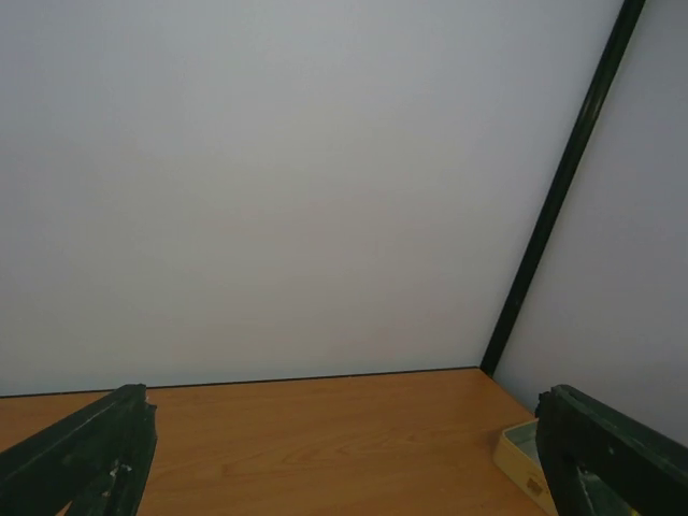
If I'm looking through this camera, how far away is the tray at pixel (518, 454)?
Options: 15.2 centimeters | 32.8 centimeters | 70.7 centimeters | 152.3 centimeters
70.7 centimeters
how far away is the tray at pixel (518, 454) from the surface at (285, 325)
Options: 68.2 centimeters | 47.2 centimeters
47.2 centimeters
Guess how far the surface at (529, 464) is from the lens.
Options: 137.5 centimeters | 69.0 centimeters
69.0 centimeters
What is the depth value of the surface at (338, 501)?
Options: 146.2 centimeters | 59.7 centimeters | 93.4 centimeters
59.7 centimeters
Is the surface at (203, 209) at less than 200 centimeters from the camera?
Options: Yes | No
Yes
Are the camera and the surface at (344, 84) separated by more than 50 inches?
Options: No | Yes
No
